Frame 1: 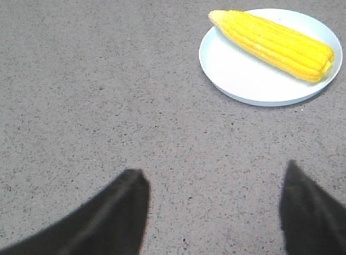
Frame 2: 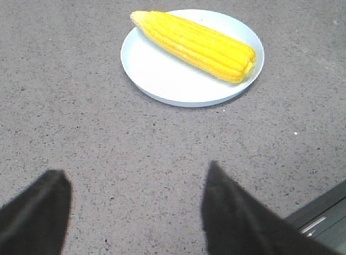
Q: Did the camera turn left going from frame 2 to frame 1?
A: yes
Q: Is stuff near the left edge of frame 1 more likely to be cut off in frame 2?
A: yes
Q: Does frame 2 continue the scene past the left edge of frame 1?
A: no
